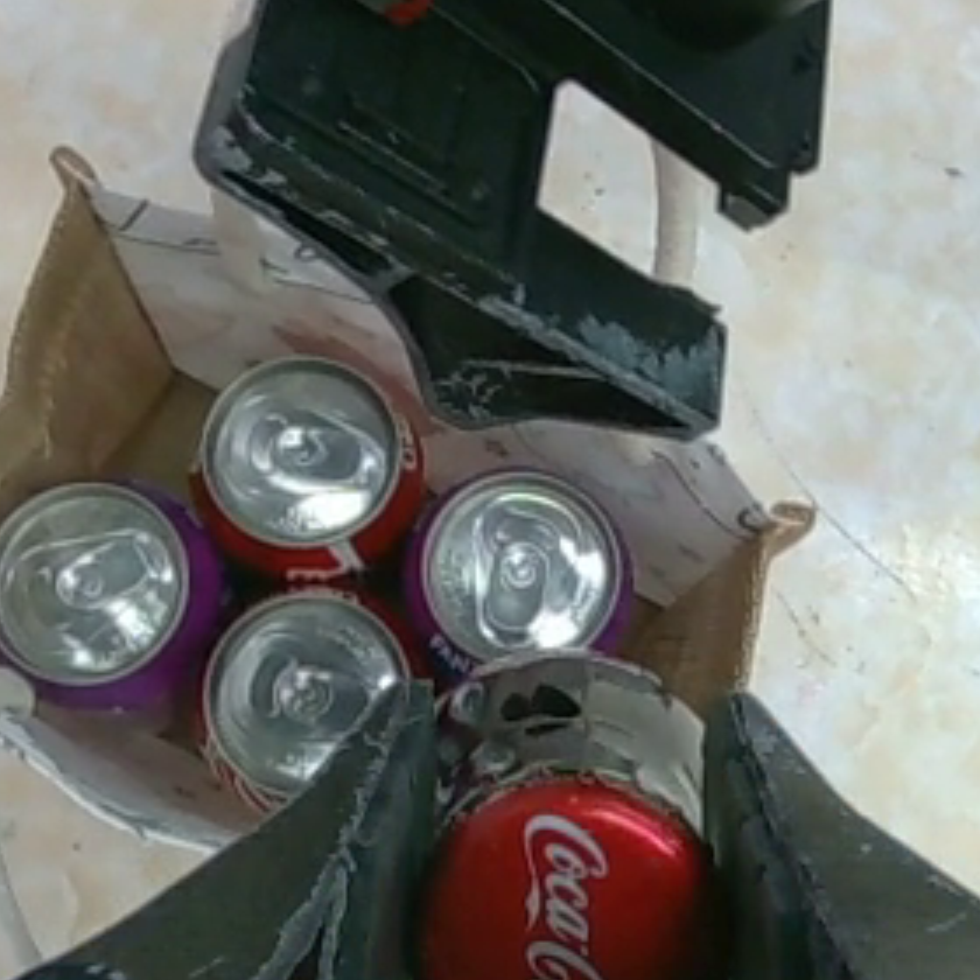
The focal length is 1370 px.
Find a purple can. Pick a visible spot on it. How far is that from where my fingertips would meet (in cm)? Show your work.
Where the fingertips would meet: pixel (579, 728), depth ≈ 14.9 cm
Purple can: pixel (99, 582), depth ≈ 35.9 cm
Forward = object depth - fingertip depth = 35.9 - 14.9 = 21.0 cm
Right of the fingertips ≈ -12.5 cm
Down from the fingertips ≈ -1.1 cm
Straight-line distance = sqrt(forward^2 + right^2 + down^2) = sqrt(21.0^2 + (-12.5)^2 + (-1.1)^2) = 24.5 cm
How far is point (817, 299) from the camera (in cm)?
52.2
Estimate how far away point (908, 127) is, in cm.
54.1
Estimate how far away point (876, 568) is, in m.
0.502
